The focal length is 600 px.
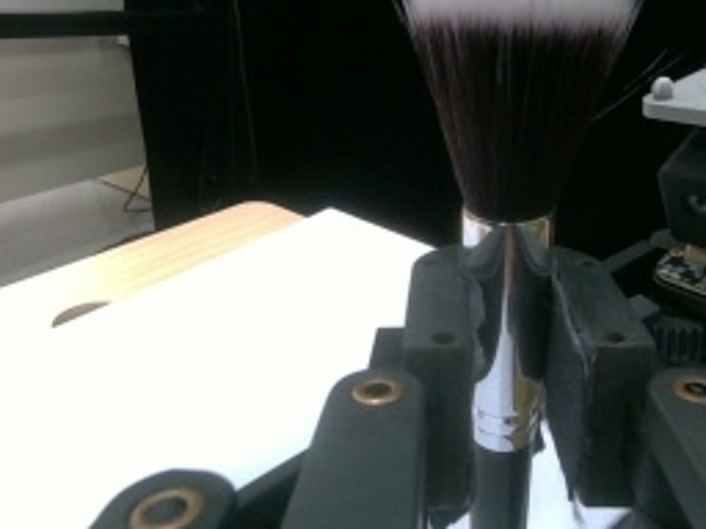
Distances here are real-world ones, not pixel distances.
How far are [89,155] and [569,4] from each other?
181.2cm

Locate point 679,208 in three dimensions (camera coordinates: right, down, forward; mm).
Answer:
(101, -18, 172)

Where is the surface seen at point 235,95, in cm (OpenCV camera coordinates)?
(-25.9, -38.7, 141.6)

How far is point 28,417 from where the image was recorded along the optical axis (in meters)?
0.351

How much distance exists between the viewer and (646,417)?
6.7 centimetres

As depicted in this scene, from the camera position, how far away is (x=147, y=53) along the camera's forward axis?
1.264 metres

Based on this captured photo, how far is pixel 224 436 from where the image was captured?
1.133 feet

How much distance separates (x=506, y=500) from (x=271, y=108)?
1.439 meters

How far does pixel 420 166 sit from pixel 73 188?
1.200 metres

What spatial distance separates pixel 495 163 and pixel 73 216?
201.8 centimetres

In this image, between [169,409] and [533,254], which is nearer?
[533,254]

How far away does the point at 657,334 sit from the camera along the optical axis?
0.571 feet

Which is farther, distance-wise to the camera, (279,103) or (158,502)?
(279,103)

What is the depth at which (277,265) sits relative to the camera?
515 millimetres

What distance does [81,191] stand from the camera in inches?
77.69

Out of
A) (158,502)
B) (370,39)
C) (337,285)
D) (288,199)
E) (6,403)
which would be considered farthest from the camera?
(288,199)

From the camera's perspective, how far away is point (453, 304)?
8.5cm
